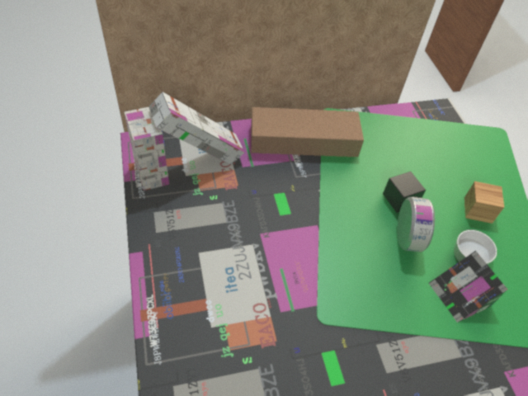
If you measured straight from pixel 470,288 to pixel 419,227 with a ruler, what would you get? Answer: ~11.7 centimetres
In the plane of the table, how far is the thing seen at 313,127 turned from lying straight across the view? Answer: ~1 degree
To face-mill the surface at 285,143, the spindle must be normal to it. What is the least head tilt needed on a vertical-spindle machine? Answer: ~90 degrees
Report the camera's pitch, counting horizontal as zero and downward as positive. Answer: ~52 degrees
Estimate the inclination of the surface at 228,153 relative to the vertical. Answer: ~0 degrees
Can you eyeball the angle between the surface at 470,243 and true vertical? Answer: ~89 degrees
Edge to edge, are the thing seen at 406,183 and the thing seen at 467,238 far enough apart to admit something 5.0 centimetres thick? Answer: Yes
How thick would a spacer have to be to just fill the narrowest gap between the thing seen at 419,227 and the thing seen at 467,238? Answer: ~5.5 centimetres
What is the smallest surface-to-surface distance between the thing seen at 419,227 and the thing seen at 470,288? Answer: ~4.3 centimetres
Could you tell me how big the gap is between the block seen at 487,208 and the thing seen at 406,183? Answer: ~8.2 centimetres
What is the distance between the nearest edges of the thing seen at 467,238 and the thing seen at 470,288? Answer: ~0.5 centimetres
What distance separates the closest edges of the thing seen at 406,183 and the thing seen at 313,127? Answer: ~9.2 centimetres
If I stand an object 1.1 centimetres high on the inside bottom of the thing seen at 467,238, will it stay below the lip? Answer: Yes
